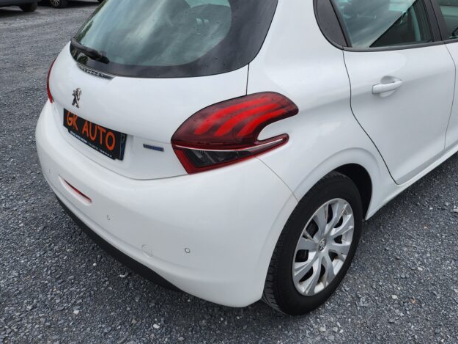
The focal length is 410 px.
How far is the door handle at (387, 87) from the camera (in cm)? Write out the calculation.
Edges: (371, 89), (402, 82)
Real span ≈ 11.8 cm
Span in the image = √((402 - 371)² + (89 - 82)²) = 32 px
Distance from the camera = focal length × real span / span in the image = 410 × 11.8 / 32 = 151.2 cm
